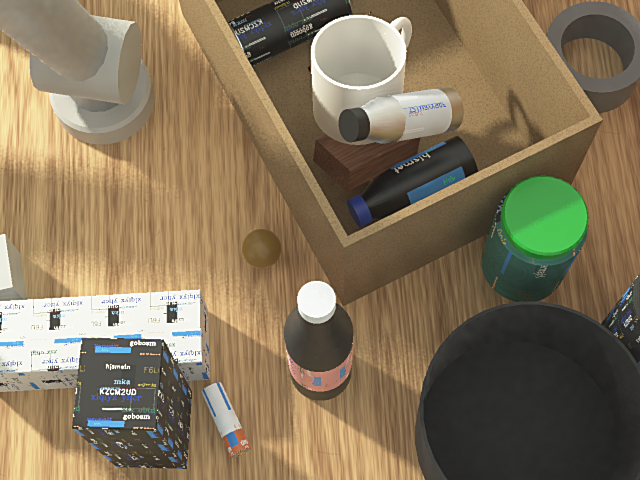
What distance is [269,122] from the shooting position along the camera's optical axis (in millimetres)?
1023

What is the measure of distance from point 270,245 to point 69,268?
209 mm

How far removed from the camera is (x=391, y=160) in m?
1.114

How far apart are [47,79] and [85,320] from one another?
240 mm

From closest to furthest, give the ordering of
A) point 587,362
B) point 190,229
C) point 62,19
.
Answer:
point 62,19 < point 587,362 < point 190,229

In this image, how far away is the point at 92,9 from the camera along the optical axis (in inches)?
48.96

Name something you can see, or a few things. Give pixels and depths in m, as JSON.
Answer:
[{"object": "jar", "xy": [534, 238], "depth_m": 0.995}, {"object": "bottle", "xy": [403, 116], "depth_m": 1.019}]

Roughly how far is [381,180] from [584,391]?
11.14 inches

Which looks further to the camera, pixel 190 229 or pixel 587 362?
pixel 190 229

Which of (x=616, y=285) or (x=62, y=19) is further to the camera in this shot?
(x=616, y=285)

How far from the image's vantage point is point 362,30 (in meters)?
1.082

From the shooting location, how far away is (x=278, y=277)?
44.52 inches

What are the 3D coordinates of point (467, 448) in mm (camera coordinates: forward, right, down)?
(1064, 139, 197)

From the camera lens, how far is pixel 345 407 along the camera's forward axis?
1.084 m

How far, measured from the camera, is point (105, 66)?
1.074 metres

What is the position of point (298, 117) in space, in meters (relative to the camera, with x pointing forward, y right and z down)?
(1.190, -0.023, -0.130)

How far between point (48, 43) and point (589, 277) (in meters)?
0.567

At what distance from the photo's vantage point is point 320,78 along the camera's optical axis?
1.038 m
